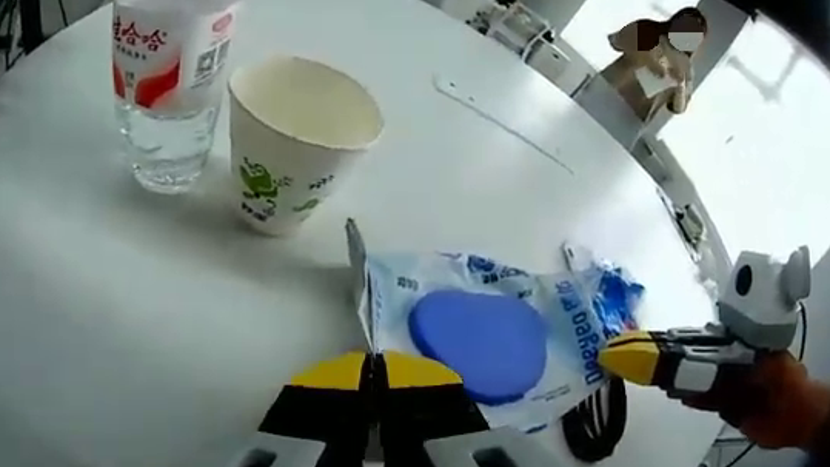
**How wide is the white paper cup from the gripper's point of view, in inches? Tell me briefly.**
About 2.5 inches.

